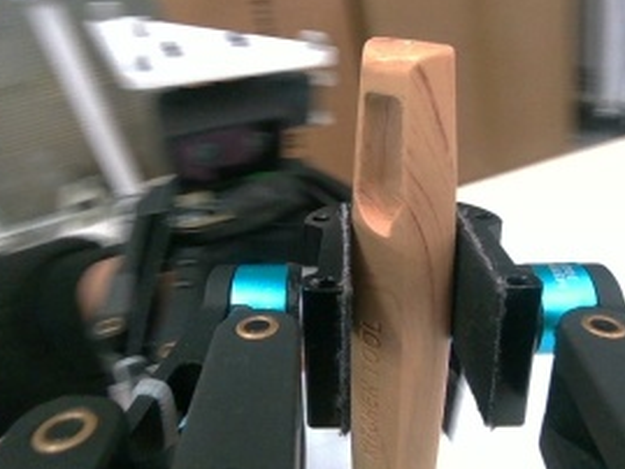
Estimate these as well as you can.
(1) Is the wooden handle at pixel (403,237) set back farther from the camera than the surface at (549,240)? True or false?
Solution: false
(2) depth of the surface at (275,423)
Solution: 5.3 cm
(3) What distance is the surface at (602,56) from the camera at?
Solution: 179.2 cm
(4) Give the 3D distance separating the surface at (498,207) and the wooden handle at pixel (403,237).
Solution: 47.4 cm
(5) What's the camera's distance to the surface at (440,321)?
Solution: 9.9 cm
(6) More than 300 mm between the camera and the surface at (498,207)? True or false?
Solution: true
